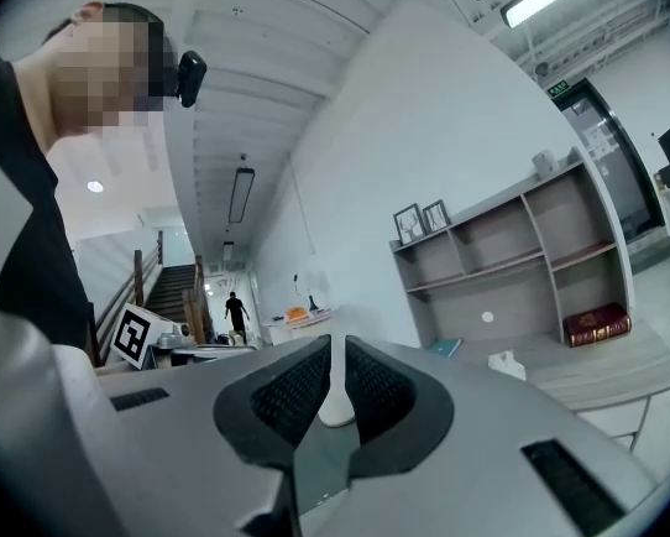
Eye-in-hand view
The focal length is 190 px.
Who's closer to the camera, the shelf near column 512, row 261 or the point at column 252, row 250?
I'd say the shelf near column 512, row 261.
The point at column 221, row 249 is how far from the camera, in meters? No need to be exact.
3.92 m from the camera.
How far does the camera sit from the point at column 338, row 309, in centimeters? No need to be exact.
Roughly 164 cm from the viewpoint.
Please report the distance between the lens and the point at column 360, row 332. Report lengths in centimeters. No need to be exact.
Close to 145 cm.
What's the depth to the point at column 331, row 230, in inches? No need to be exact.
It's roughly 61 in from the lens.
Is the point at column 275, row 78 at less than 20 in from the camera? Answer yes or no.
No
